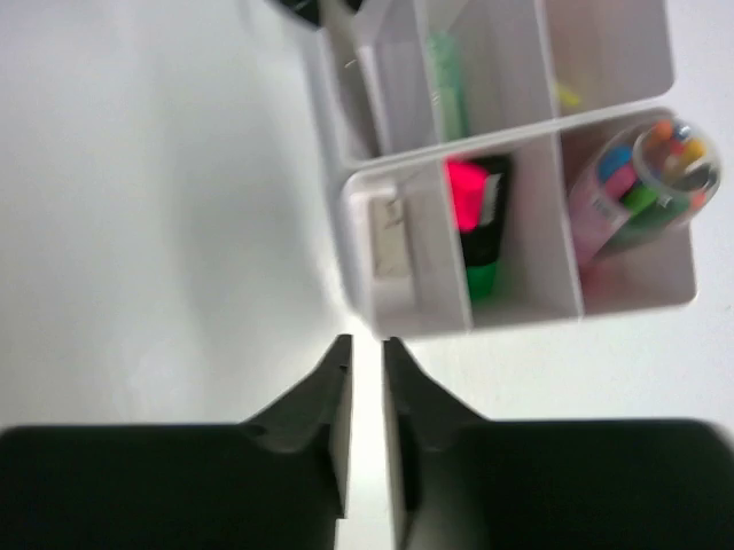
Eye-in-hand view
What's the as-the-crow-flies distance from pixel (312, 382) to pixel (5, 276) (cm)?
27.5 cm

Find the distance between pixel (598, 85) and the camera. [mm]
239 mm.

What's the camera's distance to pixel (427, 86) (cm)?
Roughly 22.9 cm from the viewpoint.

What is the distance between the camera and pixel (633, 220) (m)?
Maybe 0.187 m.

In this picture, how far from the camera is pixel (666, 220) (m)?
Roughly 0.181 m from the viewpoint.

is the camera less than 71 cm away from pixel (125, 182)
Yes

